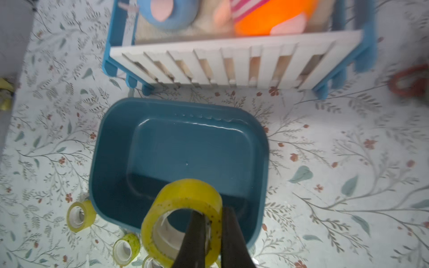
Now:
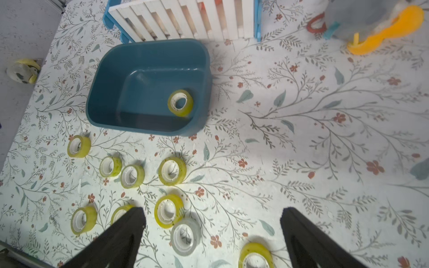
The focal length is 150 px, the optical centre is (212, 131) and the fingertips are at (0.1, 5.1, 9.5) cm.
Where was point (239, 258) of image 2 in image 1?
out of view
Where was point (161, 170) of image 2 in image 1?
out of view
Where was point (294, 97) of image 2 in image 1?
[370, 185]
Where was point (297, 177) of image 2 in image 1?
out of view
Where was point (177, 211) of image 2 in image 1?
out of view
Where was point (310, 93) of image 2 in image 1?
[393, 184]
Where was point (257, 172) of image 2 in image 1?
out of view
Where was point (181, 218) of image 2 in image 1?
out of view
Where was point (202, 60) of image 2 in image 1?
[248, 127]
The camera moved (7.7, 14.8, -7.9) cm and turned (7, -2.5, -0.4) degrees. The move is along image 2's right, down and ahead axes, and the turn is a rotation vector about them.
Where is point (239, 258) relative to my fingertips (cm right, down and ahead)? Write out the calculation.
Match in image 1: out of view, so can't triangulate
Depth by eye ≈ 21.3 cm
Right of the camera ≈ 3.9 cm
Down from the camera ≈ 16.8 cm
Offset = (right, down, depth) − fingertips = (3.9, 16.8, 21.3) − (0.1, 5.1, 9.5) = (3.8, 11.7, 11.8) cm
Between the fingers? no
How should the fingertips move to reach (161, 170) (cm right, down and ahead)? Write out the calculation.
Match in image 1: out of view, so can't triangulate
Depth by eye ≈ 27.6 cm
Right of the camera ≈ -9.4 cm
Down from the camera ≈ 6.7 cm
Offset = (right, down, depth) − fingertips = (-9.4, 6.7, 27.6) − (0.1, 5.1, 9.5) = (-9.5, 1.6, 18.1) cm
Between the fingers? no
